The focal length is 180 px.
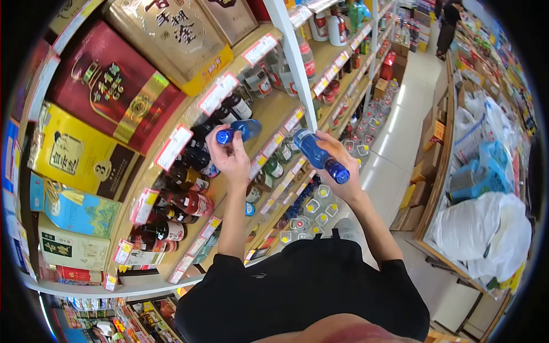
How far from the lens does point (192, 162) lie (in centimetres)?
52.7

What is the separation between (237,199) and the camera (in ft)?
1.421

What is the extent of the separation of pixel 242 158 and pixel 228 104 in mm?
260

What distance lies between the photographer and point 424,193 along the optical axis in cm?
100.0

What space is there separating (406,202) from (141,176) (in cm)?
179.7

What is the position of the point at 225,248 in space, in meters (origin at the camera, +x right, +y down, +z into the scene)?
(-0.129, 0.198, 0.444)

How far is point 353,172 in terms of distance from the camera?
350 millimetres

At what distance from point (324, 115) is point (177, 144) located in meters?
0.772

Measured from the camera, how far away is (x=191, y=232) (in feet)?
1.797

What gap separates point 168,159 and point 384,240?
20.69 inches

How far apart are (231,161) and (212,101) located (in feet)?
0.453

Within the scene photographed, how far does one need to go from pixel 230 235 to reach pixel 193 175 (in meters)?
0.223

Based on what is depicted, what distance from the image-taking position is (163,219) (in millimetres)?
478

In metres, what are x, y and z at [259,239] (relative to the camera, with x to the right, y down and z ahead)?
(-0.090, 0.413, 1.099)

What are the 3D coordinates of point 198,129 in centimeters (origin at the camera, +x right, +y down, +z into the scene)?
(-23.7, -14.7, 51.6)

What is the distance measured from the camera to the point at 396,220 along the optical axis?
1.308 metres

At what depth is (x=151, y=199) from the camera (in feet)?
0.986

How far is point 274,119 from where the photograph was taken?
0.587 m
